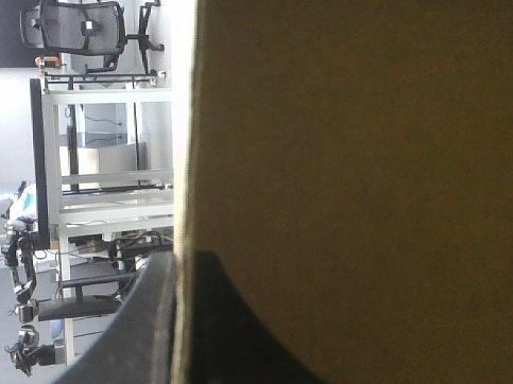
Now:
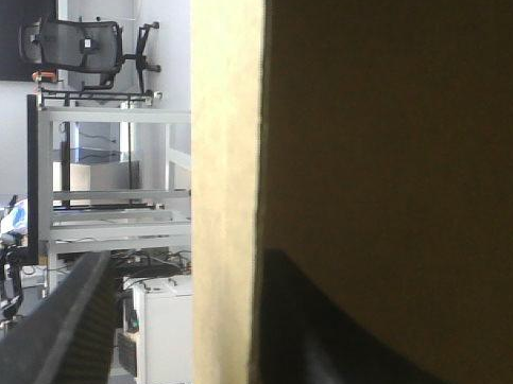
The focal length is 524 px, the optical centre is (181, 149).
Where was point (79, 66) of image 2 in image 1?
[81, 49]
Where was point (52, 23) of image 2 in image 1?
[52, 6]
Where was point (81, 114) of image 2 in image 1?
[84, 96]
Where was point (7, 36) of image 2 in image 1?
[8, 22]
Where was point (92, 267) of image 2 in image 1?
on the gripper
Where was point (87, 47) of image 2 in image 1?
[89, 29]
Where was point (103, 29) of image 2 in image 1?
[104, 9]
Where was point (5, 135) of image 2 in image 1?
[11, 122]
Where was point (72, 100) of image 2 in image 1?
[76, 83]
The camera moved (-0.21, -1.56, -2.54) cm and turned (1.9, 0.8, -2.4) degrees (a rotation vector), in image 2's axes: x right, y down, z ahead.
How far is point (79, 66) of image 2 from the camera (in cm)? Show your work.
Match in image 1: (81, 49)
Lens distortion: small
With the camera's turn undone = (81, 49) rotated by (-1.9, -0.8, 2.4) degrees = (78, 62)
Shift in y = 62 - 66 = -4 px, too small to triangulate
Estimated depth ~ 349.7 cm
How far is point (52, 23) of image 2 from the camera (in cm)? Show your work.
Match in image 1: (52, 6)
Lens distortion: small
With the camera's turn undone = (52, 6) rotated by (-1.9, -0.8, 2.4) degrees = (51, 19)
Shift in y = 19 - 23 = -4 px, too small to triangulate
Estimated depth ~ 342.1 cm
